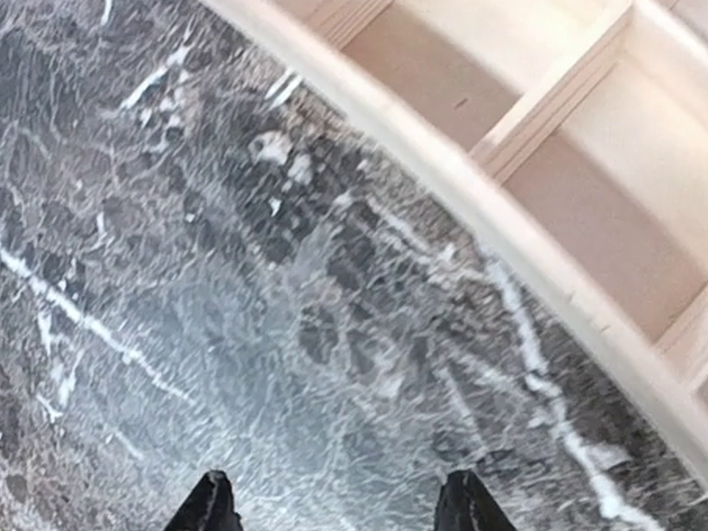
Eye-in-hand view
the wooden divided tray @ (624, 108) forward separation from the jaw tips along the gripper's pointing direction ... 11.3 cm
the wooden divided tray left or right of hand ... right
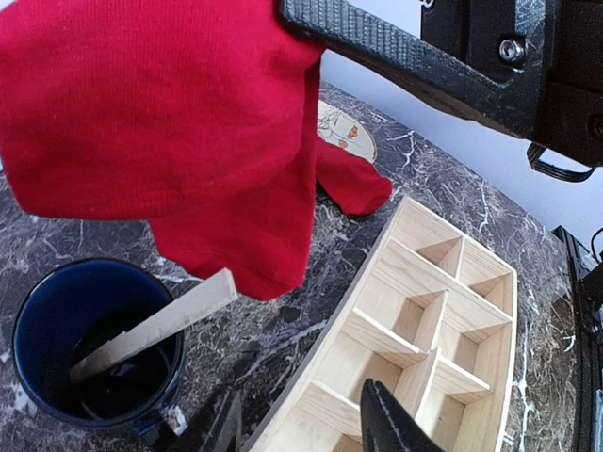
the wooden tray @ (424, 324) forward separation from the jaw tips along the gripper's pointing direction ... 15.0 cm
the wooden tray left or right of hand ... right
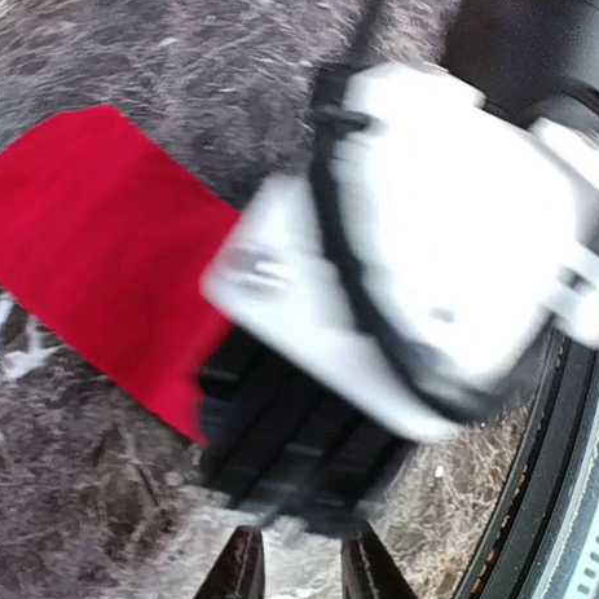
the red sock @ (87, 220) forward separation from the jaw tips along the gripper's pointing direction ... 8.6 cm
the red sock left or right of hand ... left
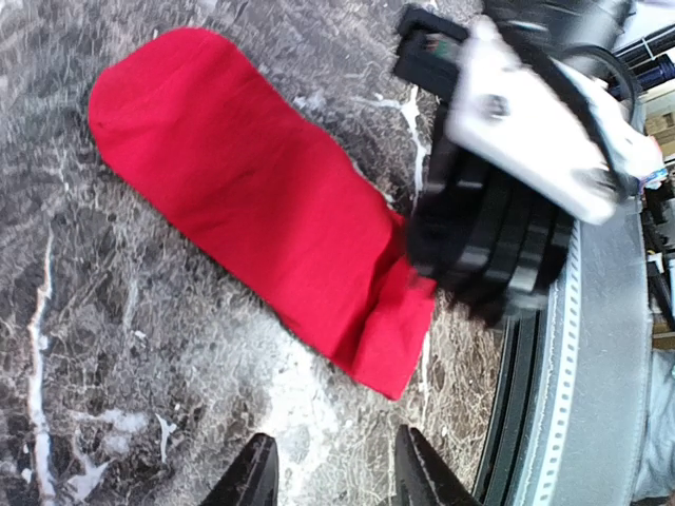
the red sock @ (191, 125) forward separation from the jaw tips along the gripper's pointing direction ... 7.6 cm
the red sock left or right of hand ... left
